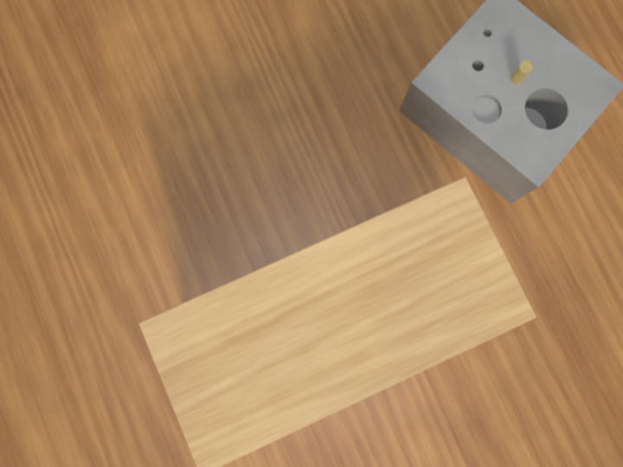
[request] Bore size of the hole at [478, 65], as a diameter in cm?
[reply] 0.7 cm
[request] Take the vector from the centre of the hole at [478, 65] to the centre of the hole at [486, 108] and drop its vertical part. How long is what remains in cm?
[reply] 2.8 cm
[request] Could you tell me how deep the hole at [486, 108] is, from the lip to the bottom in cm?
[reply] 0.4 cm
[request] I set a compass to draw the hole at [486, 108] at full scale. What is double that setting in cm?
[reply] 1.8 cm
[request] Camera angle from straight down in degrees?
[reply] 9 degrees
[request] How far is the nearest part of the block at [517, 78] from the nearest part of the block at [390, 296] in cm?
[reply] 4.8 cm
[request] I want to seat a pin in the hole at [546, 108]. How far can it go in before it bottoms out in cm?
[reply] 3.2 cm
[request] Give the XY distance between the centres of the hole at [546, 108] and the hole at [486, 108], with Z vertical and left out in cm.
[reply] 3.6 cm
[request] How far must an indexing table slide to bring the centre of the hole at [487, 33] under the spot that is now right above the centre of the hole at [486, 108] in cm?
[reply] 4.9 cm
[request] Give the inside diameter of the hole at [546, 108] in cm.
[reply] 2.6 cm
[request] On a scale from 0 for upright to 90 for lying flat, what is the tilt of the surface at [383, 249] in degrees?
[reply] 90 degrees
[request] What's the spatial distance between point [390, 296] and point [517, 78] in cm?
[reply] 16.6 cm
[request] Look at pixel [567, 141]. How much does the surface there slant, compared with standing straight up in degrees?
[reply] 90 degrees
